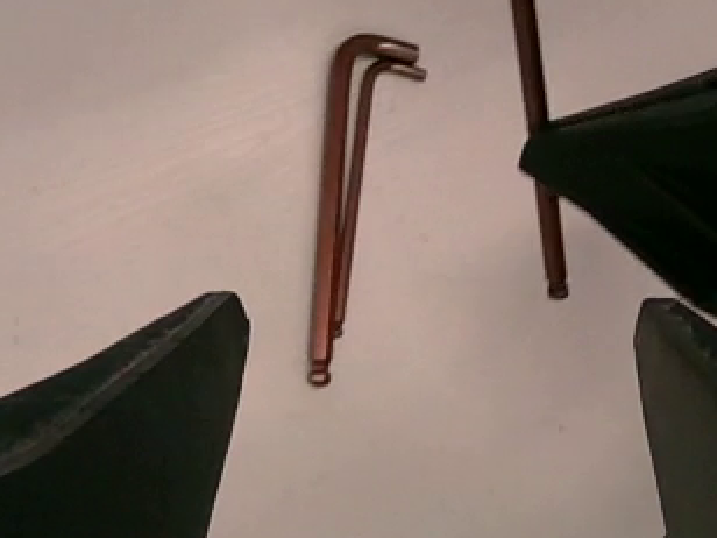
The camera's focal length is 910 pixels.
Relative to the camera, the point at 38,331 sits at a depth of 38.5 cm.
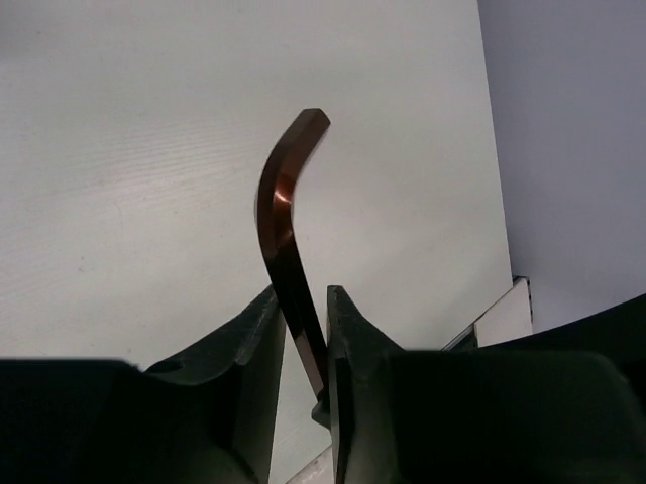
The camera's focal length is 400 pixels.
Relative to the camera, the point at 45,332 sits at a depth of 24.9 cm.
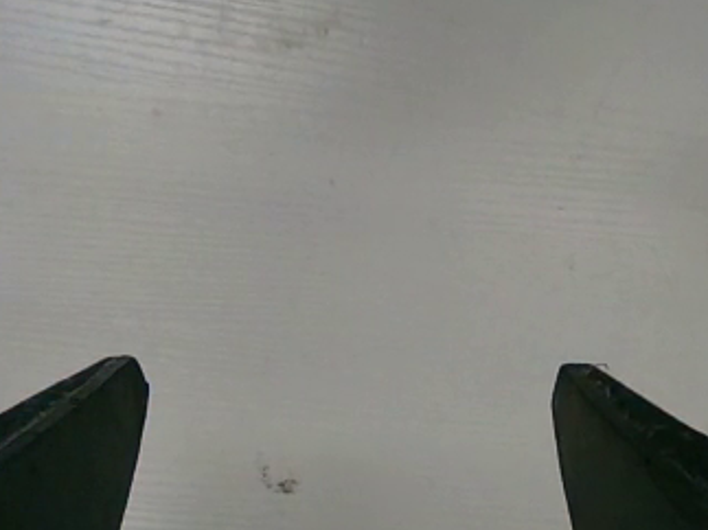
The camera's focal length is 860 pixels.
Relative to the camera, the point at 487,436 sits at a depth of 37.5 cm.
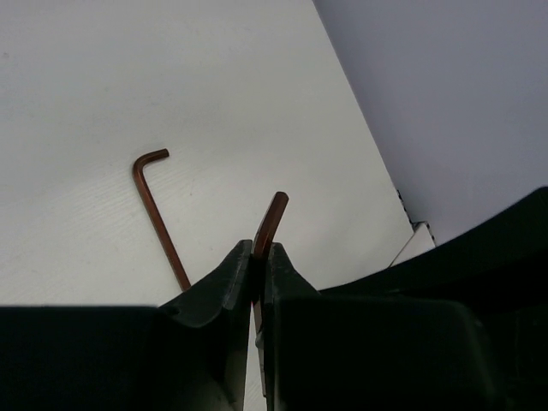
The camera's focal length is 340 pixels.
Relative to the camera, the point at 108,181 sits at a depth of 33.5 cm.
